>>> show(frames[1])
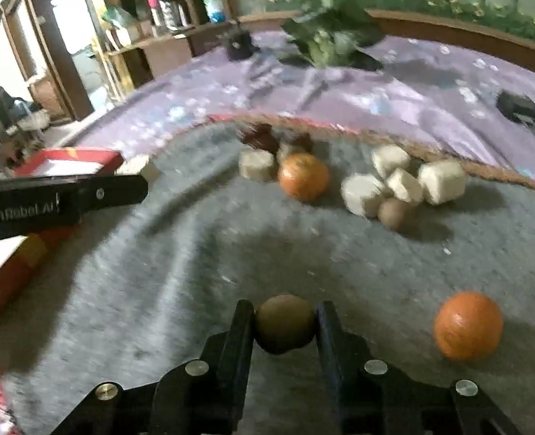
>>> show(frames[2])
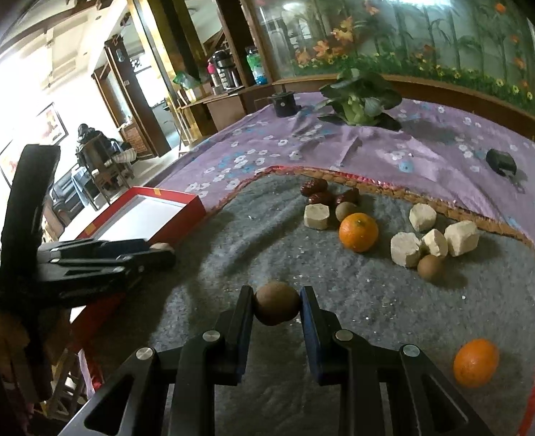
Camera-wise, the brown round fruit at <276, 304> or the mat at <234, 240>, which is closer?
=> brown round fruit
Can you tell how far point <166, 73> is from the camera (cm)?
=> 174.2
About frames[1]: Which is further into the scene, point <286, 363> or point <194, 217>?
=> point <194, 217>
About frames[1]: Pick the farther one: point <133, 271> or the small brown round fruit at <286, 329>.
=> point <133, 271>
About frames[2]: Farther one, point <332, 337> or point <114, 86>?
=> point <114, 86>
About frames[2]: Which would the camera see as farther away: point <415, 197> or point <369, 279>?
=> point <415, 197>
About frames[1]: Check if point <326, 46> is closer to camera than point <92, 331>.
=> No.
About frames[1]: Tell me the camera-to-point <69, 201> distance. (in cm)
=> 9.7
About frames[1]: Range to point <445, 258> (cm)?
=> 16.0
